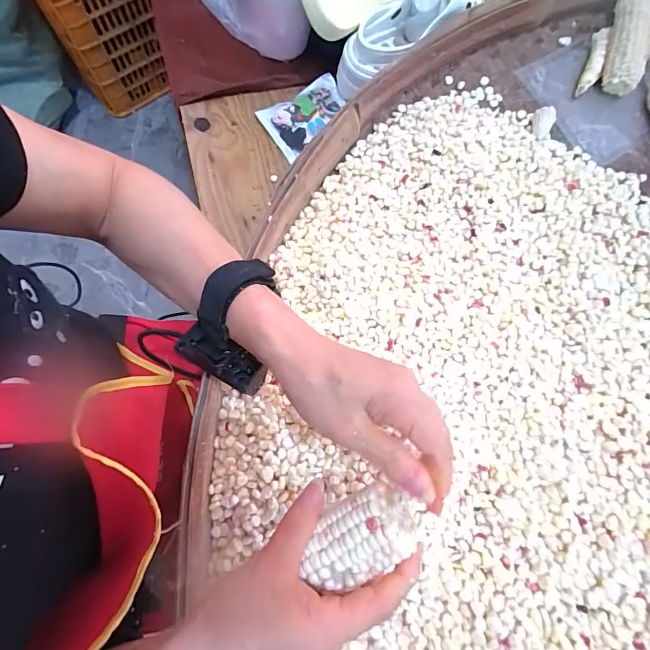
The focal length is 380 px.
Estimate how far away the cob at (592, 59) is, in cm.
46.9
